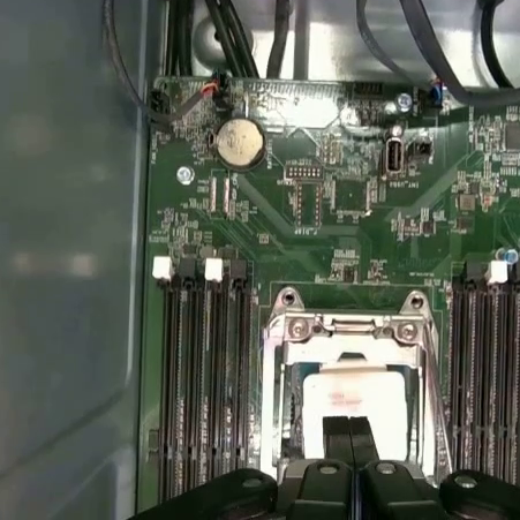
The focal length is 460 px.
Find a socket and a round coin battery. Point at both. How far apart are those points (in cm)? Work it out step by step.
Socket: pixel (289, 333), depth ≈ 19.3 cm
Round coin battery: pixel (239, 142), depth ≈ 19.4 cm
Gap in the image plane ≈ 8.4 cm
Depth gap = 19.4 - 19.3 = 0.1 cm
Total distance = √(gap in the image plane² + depth gap²) = √(8.4² + 0.1²) = 8.4 cm
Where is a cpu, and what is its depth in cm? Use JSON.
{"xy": [360, 387], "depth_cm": 19.0}
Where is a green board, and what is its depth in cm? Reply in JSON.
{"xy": [438, 221], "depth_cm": 20.2}
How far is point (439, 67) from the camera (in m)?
0.16
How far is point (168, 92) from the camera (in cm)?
19.9
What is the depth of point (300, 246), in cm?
19.9
